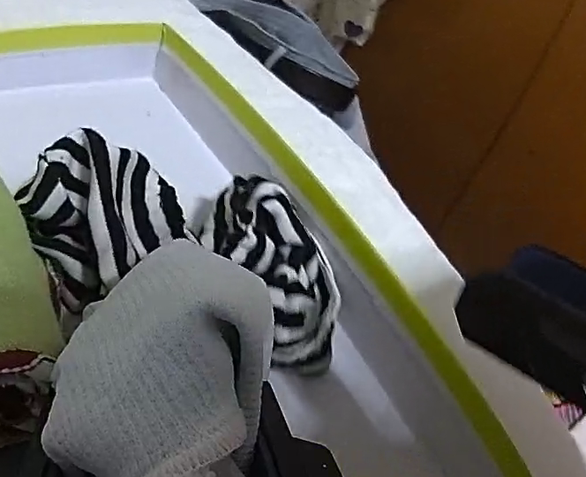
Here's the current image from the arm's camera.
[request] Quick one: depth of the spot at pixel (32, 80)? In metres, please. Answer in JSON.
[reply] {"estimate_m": 0.236}
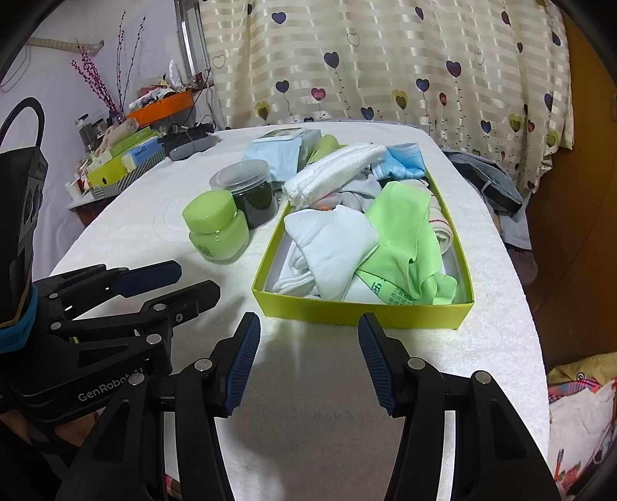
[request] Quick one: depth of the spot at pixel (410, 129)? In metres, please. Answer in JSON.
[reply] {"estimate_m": 0.493}
